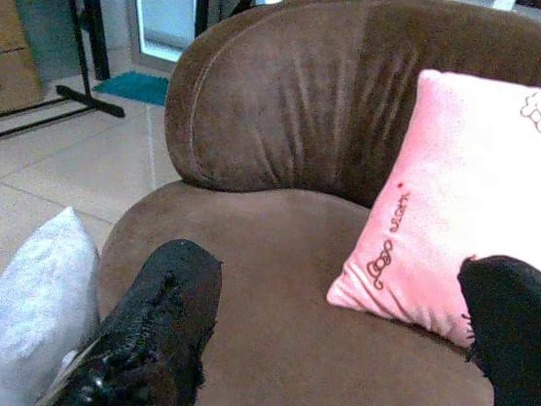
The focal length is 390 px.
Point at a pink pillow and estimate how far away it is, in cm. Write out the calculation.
Position in the image: (496, 166)
Endpoints: (429, 329), (522, 85)
Size in the image = √((522 - 429)² + (329 - 85)²) = 261 px
Physical size ≈ 35.5 cm
Distance = focal length × physical size / size in the image = 390 × 35.5 / 261 = 53.0 cm
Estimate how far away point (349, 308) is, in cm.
51.2
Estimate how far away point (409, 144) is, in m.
0.562
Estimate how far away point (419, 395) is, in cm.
43.8
